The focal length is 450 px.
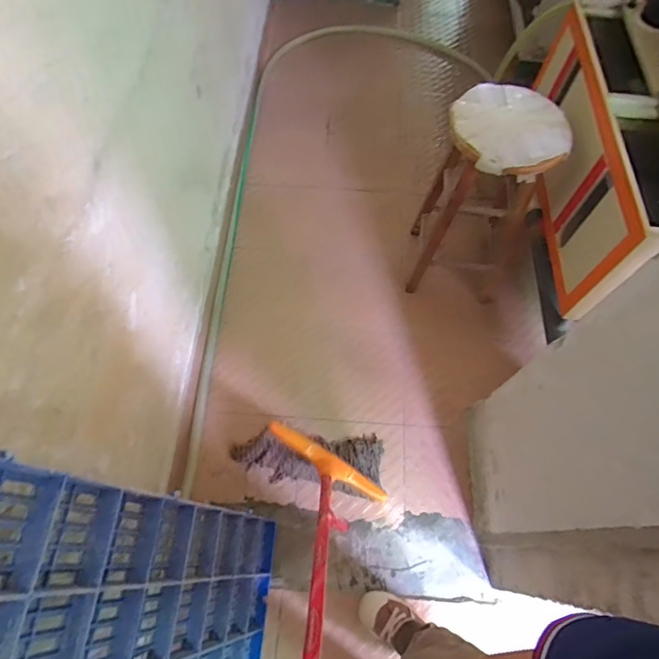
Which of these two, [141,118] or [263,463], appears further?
[263,463]

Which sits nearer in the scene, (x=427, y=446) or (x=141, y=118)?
(x=141, y=118)

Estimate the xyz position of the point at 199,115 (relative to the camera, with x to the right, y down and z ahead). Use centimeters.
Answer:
(-37.1, -61.2, 128.0)

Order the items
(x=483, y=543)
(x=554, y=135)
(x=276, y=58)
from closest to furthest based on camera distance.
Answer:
(x=554, y=135) → (x=483, y=543) → (x=276, y=58)

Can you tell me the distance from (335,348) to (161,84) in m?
0.865

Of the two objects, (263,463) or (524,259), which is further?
(524,259)

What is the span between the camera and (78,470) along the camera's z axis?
2.458ft

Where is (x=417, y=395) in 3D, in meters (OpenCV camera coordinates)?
(0.273, 0.206, 1.390)

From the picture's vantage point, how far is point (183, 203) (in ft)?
3.983

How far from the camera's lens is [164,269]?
3.576 ft

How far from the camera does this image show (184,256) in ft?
4.087

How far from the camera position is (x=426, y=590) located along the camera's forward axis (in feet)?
3.759

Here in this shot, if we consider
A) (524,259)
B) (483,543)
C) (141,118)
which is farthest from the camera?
(524,259)

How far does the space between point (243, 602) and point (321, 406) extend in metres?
0.577

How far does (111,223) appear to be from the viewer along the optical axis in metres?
0.806

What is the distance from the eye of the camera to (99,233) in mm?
767

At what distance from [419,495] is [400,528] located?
104 millimetres

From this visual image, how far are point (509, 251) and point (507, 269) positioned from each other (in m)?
0.059

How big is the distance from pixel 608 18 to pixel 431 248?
650 millimetres

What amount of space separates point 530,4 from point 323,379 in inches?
63.83

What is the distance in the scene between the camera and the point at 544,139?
1061 mm

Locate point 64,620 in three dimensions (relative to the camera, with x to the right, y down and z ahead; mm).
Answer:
(-327, 360, 551)

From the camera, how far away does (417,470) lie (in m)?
1.270
